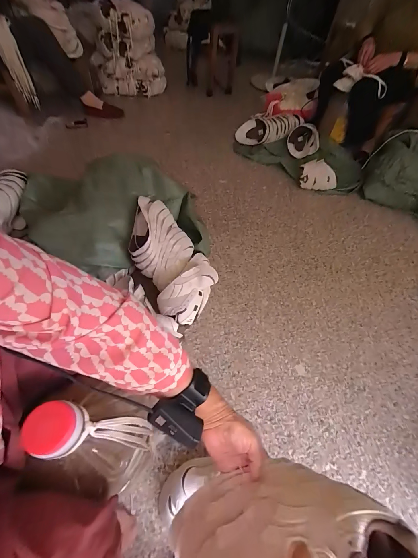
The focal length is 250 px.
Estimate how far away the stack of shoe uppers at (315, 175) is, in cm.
131.7
